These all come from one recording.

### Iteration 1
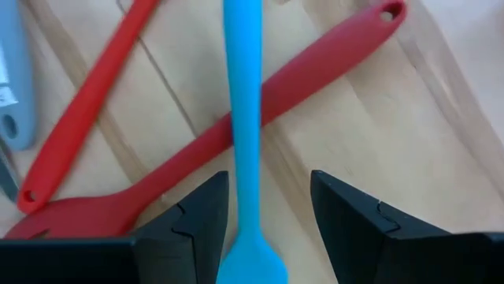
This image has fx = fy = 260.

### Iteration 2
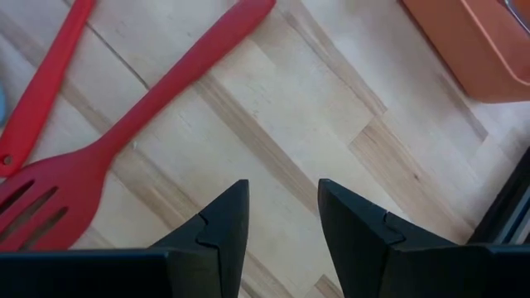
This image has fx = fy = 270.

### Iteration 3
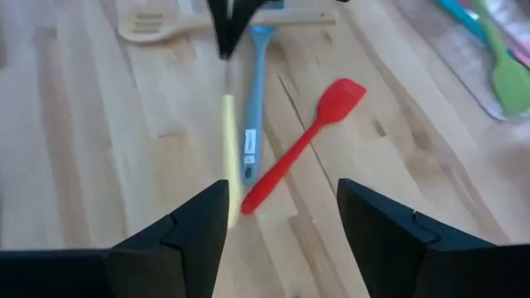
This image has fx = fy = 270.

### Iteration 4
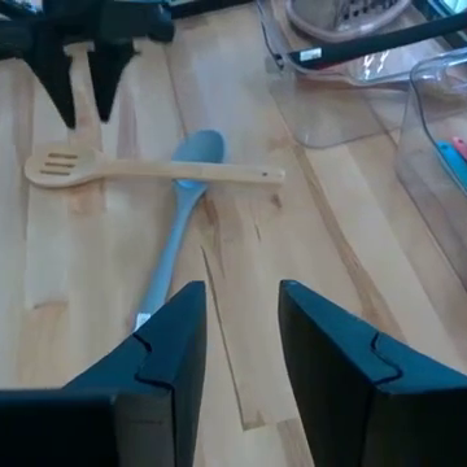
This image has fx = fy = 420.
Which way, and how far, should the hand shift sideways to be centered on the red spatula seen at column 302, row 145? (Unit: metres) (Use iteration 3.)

0.034 m to the right.

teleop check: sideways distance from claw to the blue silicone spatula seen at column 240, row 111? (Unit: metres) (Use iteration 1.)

0.015 m to the left.

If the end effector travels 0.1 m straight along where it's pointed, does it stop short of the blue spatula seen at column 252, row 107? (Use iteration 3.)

Yes.

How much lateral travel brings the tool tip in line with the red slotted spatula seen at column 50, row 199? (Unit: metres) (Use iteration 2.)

0.143 m to the left.

